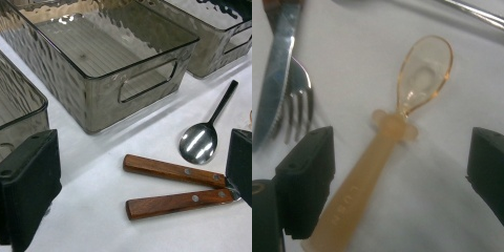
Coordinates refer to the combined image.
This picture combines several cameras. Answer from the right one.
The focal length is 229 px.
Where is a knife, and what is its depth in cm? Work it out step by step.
Location: (275, 74)
Edge pixels: (265, 74), (287, 78)
Apparent size = sqrt((287 - 265)**2 + (78 - 74)**2) = 22 px
Real size ~ 1.4 cm
Depth = focal length * real size / apparent size = 229 * 1.4 / 22 = 14.6 cm
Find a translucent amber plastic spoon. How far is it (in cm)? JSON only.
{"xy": [405, 112], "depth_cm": 13.1}
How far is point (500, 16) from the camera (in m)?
0.150
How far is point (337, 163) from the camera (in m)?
0.131
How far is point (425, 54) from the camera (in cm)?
14.6
